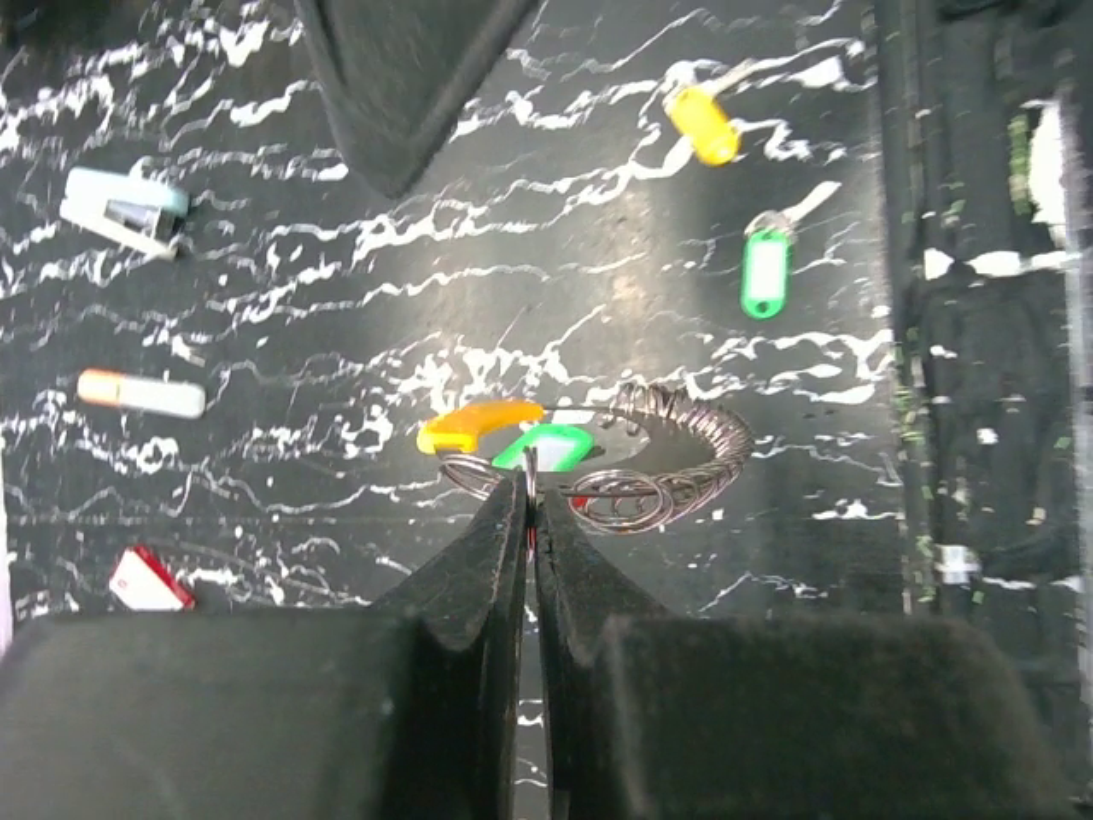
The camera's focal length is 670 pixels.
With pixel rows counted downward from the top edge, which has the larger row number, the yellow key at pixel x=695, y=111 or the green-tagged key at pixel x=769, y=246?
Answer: The green-tagged key
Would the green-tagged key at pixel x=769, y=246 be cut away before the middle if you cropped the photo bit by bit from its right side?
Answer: Yes
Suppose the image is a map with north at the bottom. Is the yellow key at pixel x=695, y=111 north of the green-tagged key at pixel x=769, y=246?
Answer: No
